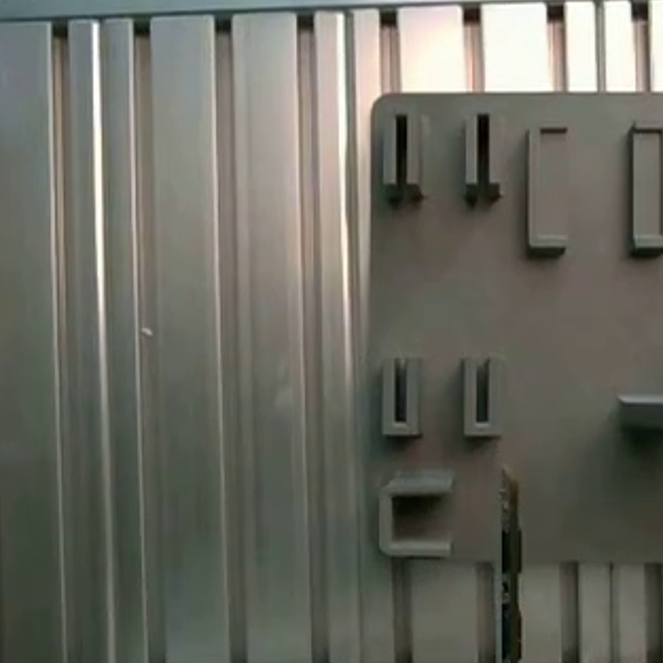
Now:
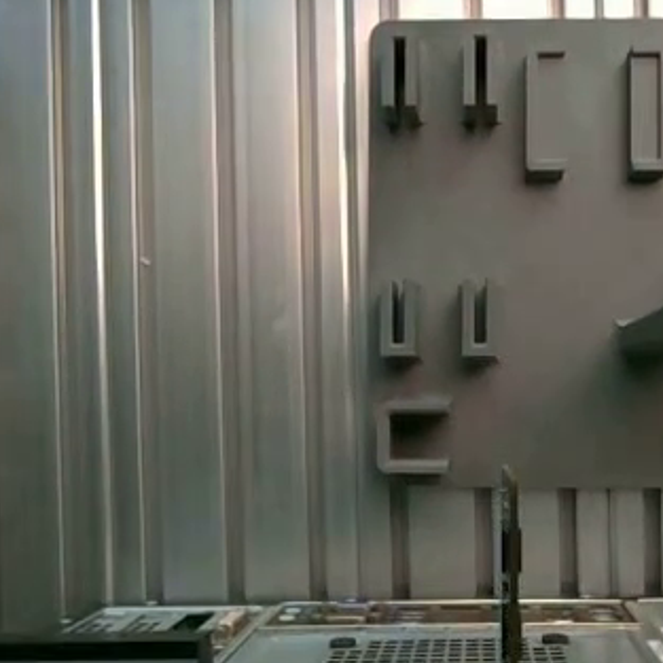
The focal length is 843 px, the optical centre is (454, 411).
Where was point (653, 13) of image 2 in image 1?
[656, 87]
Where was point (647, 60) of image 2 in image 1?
[649, 136]
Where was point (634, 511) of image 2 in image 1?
[636, 584]
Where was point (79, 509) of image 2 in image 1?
[81, 580]
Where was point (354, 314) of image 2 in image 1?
[357, 386]
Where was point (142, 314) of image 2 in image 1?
[144, 386]
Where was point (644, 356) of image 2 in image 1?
[647, 431]
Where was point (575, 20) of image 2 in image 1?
[577, 93]
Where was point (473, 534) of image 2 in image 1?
[475, 607]
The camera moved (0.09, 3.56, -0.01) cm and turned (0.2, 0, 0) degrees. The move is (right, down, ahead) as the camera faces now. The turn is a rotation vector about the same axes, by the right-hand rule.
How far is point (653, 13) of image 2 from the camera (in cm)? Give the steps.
Match in image 1: (656, 87)
Lens distortion: small
Corrected for the turn = (656, 87) rotated by (-0.2, 0, 0) degrees = (656, 90)
Shift in y = 90 - 13 = 77 px
Pixels from centre = 90 - 411 = -321 px
Depth = (focal length * move down - pixels from centre * move ahead) / shift = (843 * 3.56 - (-321) * (-0.01)) / 77 = (3001.08 - 3.21) / 77 = 2997.87 / 77 = 38.9 cm
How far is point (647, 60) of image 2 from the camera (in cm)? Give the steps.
Match in image 1: (649, 136)
Lens distortion: small
Corrected for the turn = (649, 136) rotated by (-0.2, 0, 0) degrees = (649, 139)
Shift in y = 139 - 60 = 79 px
Pixels from centre = 139 - 411 = -272 px
Depth = (focal length * move down - pixels from centre * move ahead) / shift = (843 * 3.56 - (-272) * (-0.01)) / 79 = (3001.08 - 2.72) / 79 = 2998.36 / 79 = 38.0 cm
